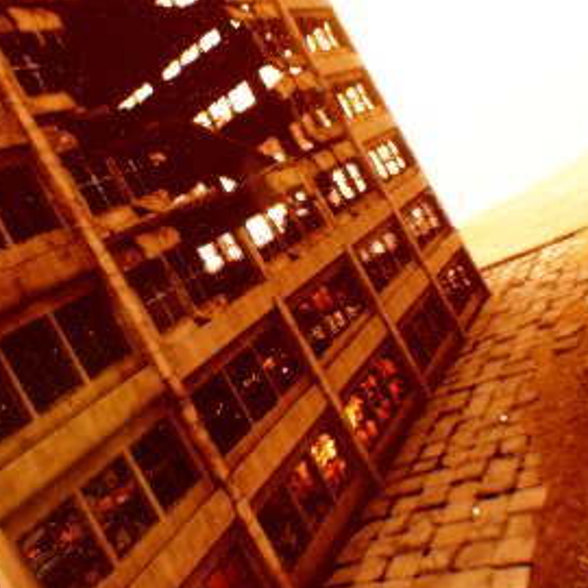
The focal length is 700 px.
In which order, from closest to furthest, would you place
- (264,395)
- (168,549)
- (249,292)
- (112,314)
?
(168,549)
(112,314)
(249,292)
(264,395)

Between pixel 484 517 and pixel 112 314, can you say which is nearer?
pixel 112 314

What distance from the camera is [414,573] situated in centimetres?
1504

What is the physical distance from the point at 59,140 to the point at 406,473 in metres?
12.5

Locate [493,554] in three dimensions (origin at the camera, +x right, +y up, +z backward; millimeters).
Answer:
(3754, -4968, -14369)

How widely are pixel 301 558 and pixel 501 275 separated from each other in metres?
21.5

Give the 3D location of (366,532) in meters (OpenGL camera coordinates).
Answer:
(1.65, -5.71, -17.68)

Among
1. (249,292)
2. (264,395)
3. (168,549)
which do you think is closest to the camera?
(168,549)

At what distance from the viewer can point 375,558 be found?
53.6ft

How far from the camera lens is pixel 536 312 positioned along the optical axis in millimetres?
26406

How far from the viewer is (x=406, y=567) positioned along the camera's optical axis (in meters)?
15.4

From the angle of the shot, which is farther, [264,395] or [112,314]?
[264,395]

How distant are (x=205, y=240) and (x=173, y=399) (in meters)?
23.6

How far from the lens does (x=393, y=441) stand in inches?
841

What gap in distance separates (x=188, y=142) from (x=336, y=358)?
10.1 m

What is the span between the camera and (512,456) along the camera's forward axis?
1759 cm

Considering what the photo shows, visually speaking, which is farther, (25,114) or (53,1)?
(53,1)

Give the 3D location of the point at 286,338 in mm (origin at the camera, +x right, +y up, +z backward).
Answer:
(-310, -1129, -18966)

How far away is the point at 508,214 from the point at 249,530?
1743 inches

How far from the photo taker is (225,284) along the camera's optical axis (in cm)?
3216

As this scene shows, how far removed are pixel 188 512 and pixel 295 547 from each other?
134 inches

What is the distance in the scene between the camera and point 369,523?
18.1m

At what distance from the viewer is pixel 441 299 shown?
1090 inches
